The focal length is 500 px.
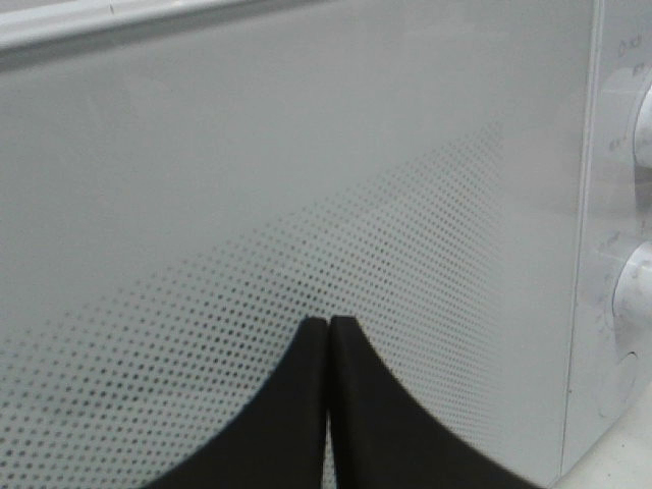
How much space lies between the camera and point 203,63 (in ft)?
0.43

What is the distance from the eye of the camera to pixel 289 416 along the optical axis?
77 millimetres

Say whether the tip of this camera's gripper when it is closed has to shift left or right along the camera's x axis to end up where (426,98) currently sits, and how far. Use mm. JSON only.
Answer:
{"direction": "right", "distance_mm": 37}

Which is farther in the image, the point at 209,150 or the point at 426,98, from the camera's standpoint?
the point at 426,98

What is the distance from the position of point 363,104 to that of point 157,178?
0.07m

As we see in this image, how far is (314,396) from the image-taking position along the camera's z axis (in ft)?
0.28

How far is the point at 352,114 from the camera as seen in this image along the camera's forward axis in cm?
16.5

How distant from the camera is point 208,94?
13.5 cm

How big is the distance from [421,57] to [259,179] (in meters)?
0.08

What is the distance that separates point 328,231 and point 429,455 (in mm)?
107

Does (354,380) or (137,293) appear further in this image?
(137,293)

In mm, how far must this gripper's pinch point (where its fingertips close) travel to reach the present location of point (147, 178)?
63

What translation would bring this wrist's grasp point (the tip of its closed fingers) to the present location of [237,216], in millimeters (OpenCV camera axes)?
(-25, -33, 26)

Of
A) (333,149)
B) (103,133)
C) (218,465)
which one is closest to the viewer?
(218,465)

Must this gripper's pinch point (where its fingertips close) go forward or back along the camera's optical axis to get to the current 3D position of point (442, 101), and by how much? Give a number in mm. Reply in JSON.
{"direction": "forward", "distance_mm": 69}

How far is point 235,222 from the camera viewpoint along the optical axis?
0.15 m

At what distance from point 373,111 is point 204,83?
0.199 ft

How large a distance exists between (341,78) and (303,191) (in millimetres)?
38

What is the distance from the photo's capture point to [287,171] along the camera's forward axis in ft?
0.51

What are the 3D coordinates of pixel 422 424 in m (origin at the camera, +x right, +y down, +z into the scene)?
(0.015, 0.030, 0.075)

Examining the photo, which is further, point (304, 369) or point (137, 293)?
point (137, 293)

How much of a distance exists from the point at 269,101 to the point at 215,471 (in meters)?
0.11

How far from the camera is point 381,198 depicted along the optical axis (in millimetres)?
181

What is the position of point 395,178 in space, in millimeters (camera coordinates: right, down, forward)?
(26, -16, 183)

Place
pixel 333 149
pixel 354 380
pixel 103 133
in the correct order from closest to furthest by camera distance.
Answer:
pixel 354 380
pixel 103 133
pixel 333 149

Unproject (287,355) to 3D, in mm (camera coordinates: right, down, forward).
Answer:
(-7, 26, 98)

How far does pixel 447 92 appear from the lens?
0.19m
